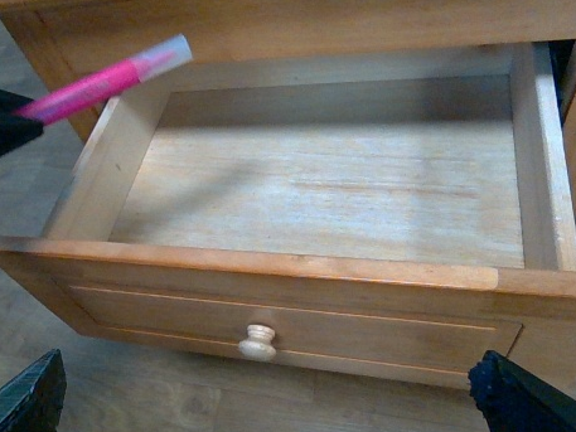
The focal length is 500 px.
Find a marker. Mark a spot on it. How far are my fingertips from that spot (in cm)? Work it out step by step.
Where the fingertips would meet: at (259, 363), depth ≈ 10.0 cm
Marker: at (106, 81), depth ≈ 29.2 cm
Ahead = object depth - fingertip depth = 29.2 - 10.0 = 19.2 cm
Right of the fingertips ≈ -7.4 cm
Down from the fingertips ≈ -12.2 cm
Straight-line distance = sqrt(ahead^2 + right^2 + down^2) = sqrt(19.2^2 + (-7.4)^2 + (-12.2)^2) = 23.9 cm
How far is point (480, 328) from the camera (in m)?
0.26
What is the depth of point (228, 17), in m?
0.34
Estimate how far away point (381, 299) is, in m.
0.26
